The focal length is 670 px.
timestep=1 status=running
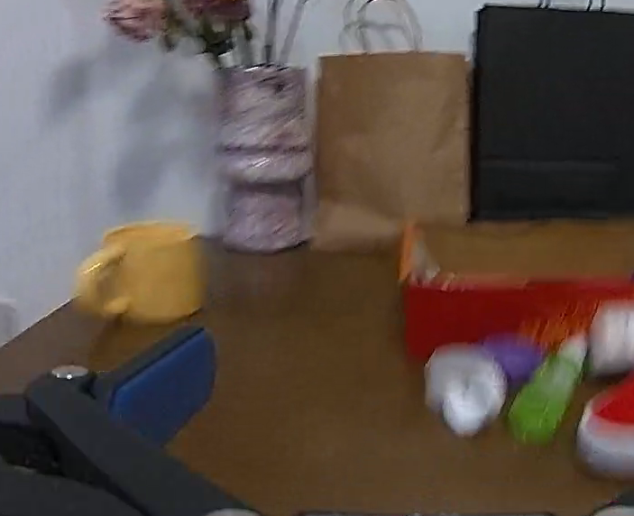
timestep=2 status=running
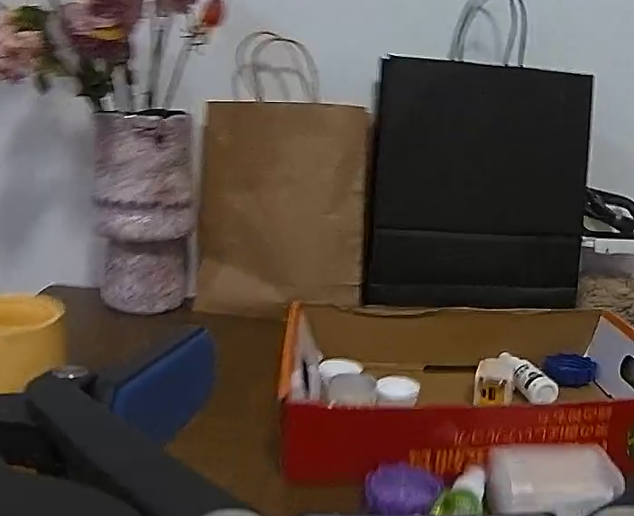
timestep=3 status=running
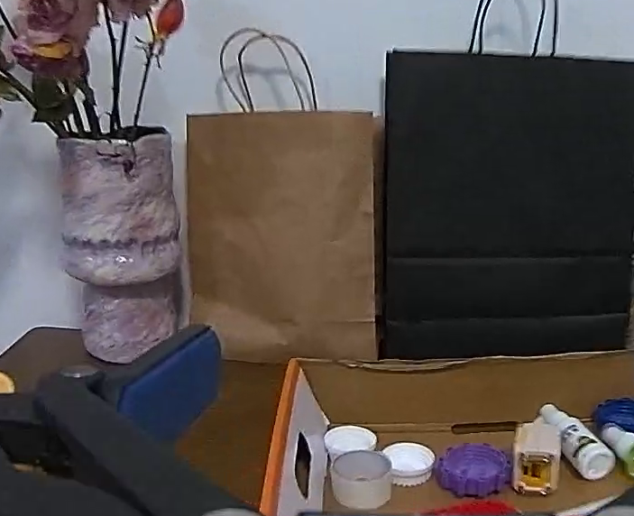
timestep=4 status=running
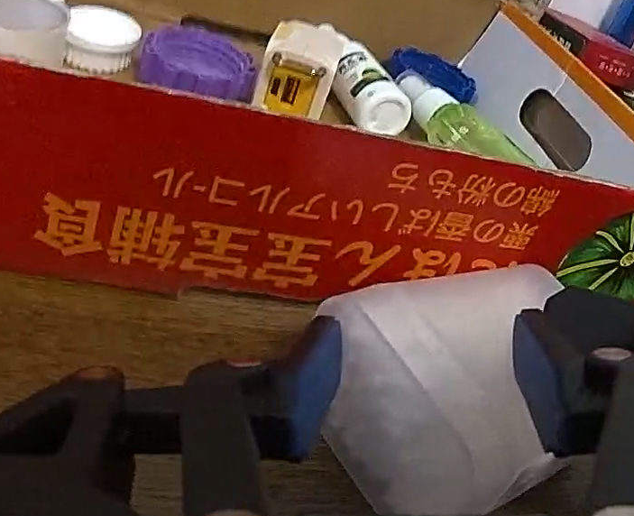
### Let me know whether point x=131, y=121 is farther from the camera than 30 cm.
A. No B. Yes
A. No

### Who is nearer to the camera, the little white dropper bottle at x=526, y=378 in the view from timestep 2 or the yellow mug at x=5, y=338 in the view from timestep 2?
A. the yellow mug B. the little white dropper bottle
A. the yellow mug

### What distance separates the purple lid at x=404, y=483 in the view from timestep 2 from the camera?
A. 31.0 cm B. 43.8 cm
B. 43.8 cm

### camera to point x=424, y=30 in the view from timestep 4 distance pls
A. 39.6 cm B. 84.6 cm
A. 39.6 cm

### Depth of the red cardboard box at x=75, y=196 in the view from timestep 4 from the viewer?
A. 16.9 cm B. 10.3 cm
A. 16.9 cm

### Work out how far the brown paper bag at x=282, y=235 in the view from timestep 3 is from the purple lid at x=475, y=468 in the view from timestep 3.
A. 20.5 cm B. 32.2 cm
B. 32.2 cm

